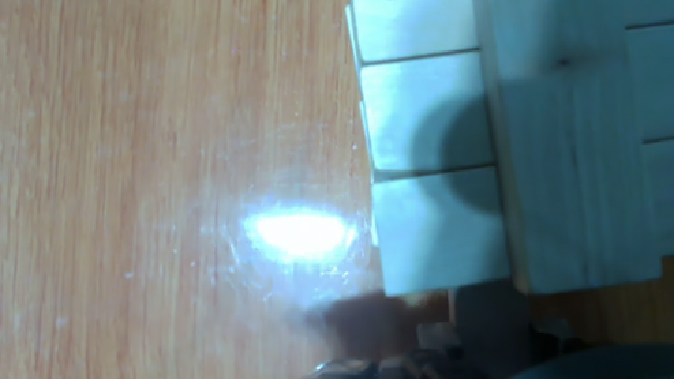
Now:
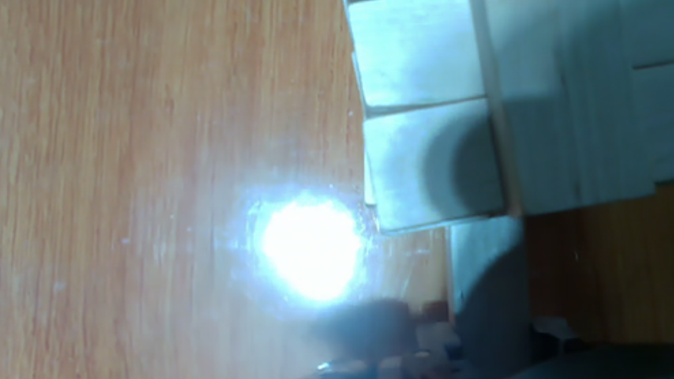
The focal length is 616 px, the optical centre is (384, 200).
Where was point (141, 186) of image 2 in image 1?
[143, 220]
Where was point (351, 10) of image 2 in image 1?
[363, 73]
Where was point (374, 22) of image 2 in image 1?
[386, 86]
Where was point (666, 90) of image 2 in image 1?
out of view
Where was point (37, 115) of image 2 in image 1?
[38, 148]
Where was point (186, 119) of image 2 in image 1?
[188, 152]
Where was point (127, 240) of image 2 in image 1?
[130, 275]
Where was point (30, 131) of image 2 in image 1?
[31, 165]
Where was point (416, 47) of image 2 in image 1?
[429, 114]
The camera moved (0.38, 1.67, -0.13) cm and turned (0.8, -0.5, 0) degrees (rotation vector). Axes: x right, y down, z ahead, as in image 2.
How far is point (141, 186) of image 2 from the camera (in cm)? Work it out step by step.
Match in image 1: (143, 220)
Lens distortion: small
With the camera's turn undone = (143, 220) rotated by (-0.8, 0.5, 0) degrees = (149, 229)
Shift in y = 229 - 186 = 43 px
Pixels from centre = 229 - 200 = 29 px
Depth = (focal length × move down - pixels from centre × move ahead) / shift = (616 × 1.67 - 29 × (-0.13)) / 43 = (1028.72 - (-3.77)) / 43 = 1032.49 / 43 = 24.0 cm
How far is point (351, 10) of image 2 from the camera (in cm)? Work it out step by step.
Match in image 1: (363, 73)
Lens distortion: small
With the camera's turn undone = (363, 73) rotated by (-0.8, 0.5, 0) degrees = (368, 82)
Shift in y = 82 - 10 = 72 px
Pixels from centre = 82 - 200 = -118 px
Depth = (focal length × move down - pixels from centre × move ahead) / shift = (616 × 1.67 - (-118) × (-0.13)) / 72 = (1028.72 - 15.34) / 72 = 1013.38 / 72 = 14.1 cm
